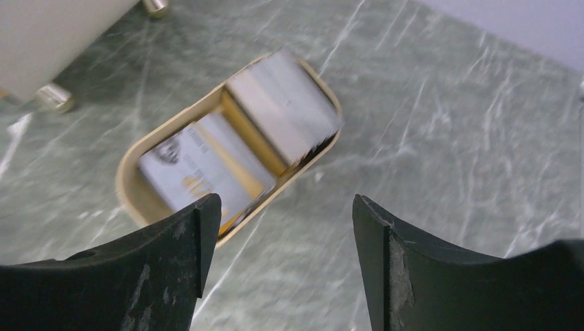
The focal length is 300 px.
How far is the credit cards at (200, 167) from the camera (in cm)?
25.5
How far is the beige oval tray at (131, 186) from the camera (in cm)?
24.2
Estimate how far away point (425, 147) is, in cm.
33.7
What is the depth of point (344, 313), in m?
0.28
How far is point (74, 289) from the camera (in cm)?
5.3
